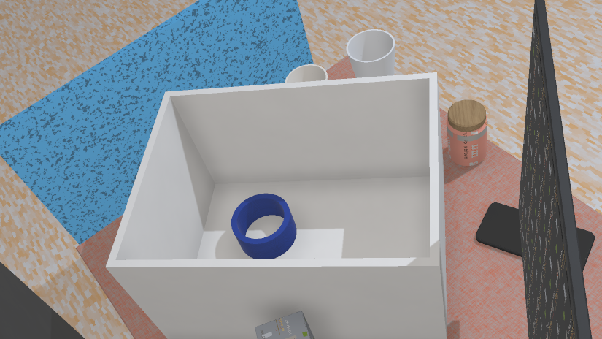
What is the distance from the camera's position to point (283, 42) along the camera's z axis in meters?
1.418

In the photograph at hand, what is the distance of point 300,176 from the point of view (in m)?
1.087

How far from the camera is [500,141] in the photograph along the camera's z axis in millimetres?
1902

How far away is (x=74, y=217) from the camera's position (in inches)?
52.25

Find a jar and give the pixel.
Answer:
[467,132]

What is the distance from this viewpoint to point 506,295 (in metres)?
0.897

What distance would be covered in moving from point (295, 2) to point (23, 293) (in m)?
0.773

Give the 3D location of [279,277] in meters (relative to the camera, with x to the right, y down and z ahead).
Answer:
(-0.025, 0.126, 0.763)

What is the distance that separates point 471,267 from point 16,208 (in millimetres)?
1696

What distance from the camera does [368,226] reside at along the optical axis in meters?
1.012

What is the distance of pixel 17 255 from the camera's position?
79.65 inches

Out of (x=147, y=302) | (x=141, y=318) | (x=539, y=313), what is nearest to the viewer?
(x=539, y=313)

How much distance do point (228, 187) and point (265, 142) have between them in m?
0.139

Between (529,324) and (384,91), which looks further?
(384,91)

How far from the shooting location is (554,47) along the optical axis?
82.34 inches

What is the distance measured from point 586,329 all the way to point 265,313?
52.2 centimetres

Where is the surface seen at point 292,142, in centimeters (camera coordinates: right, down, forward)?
(-1.4, -4.2, 102.1)

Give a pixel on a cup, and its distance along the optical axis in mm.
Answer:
[371,50], 1161 mm

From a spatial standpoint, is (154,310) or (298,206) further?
(298,206)
